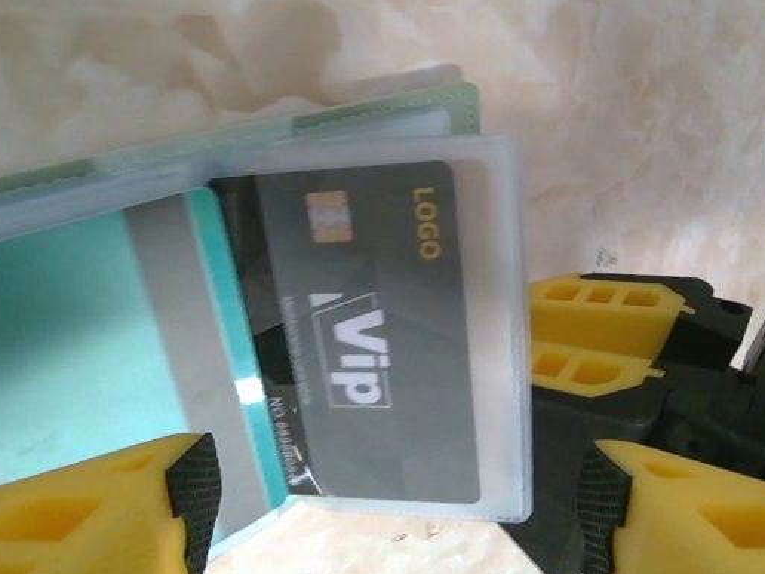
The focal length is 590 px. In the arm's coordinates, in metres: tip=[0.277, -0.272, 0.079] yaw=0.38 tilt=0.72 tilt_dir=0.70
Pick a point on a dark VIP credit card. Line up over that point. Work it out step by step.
Dark VIP credit card: pixel (375, 322)
Spot straight below the gripper: (243, 353)
Error right in the picture ≈ 0.019 m
Error up in the picture ≈ 0.011 m
Picture right, in the arm's axes = (cos(yaw), sin(yaw)) = (cos(0.38), sin(0.38)) = (0.929, 0.371)
Picture up, in the arm's axes = (-sin(yaw), cos(yaw)) = (-0.371, 0.929)
Move = error right * picture right + error up * picture up = 0.019 * (0.929, 0.371) + 0.011 * (-0.371, 0.929) = (0.014, 0.017) m
Target = tip + move = (0.277, -0.272) + (0.014, 0.017) = (0.291, -0.255) m
Distance to move = sqrt(0.014^2 + 0.017^2) = 0.022 m
Lined up before the move (within 0.02 m)? 0.022 >= 0.02, so no
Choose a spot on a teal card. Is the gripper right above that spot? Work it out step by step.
Teal card: pixel (49, 350)
Spot straight below the gripper: (243, 353)
Error right in the picture ≈ -0.039 m
Error up in the picture ≈ 0.010 m
Picture right, in the arm's axes = (cos(yaw), sin(yaw)) = (cos(0.38), sin(0.38)) = (0.929, 0.371)
Picture up, in the arm's axes = (-sin(yaw), cos(yaw)) = (-0.371, 0.929)
Move = error right * picture right + error up * picture up = -0.039 * (0.929, 0.371) + 0.010 * (-0.371, 0.929) = (-0.040, -0.005) m
Target = tip + move = (0.277, -0.272) + (-0.040, -0.005) = (0.237, -0.277) m
Distance to move = sqrt((-0.040)^2 + (-0.005)^2) = 0.040 m
Lined up (within 0.02 m)? 0.040 >= 0.02, so no
